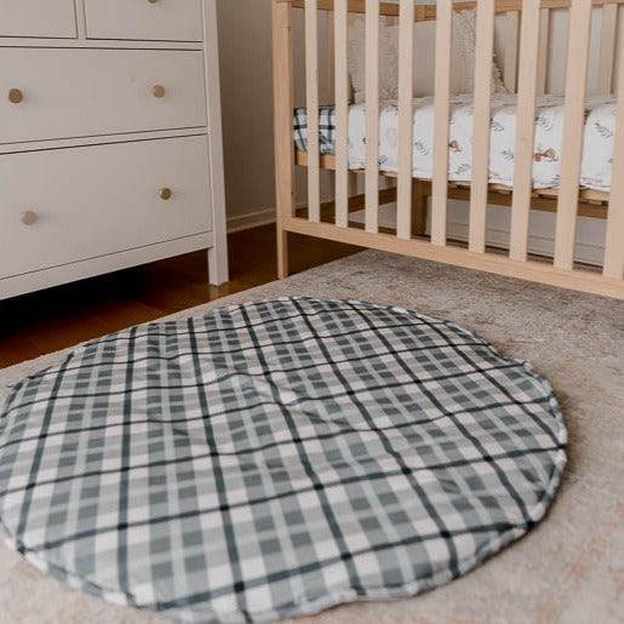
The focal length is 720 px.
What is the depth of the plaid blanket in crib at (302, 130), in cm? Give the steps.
Edges: (323, 105), (322, 154)
Physical size ≈ 13.3 cm
Apparent size = √((323 − 322)² + (154 − 105)²) = 49 px
Depth = focal length × physical size ÷ apparent size = 720 × 13.3 ÷ 49 = 195.4 cm
